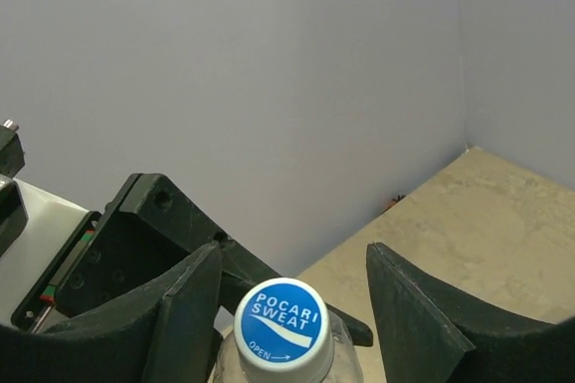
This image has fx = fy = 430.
Relative to the camera, the cap at (282, 320) sits at a depth of 131 mm.
The left/right gap between the gripper fingers and the cap at (282, 320) measures 3 mm to the left.
